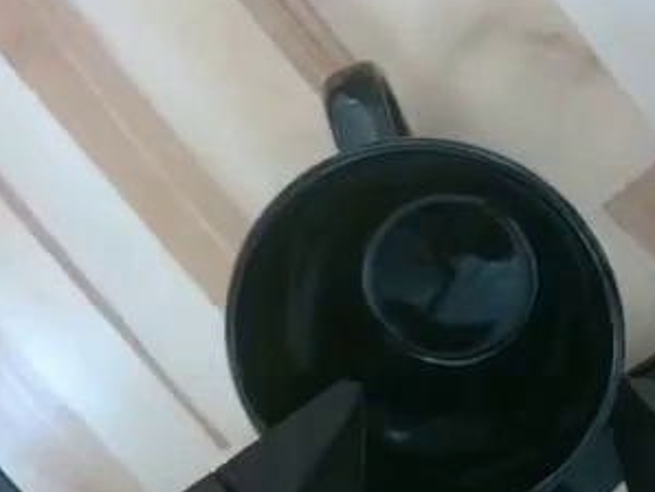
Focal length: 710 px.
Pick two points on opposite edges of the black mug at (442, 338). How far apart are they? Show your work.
True size ≈ 10.5 cm
Edge pixels: (262, 216), (589, 437)
Apparent size = √((589 − 262)² + (437 − 216)²) = 395 px
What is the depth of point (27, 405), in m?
0.308
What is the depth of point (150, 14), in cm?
26.4
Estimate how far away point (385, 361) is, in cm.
25.3
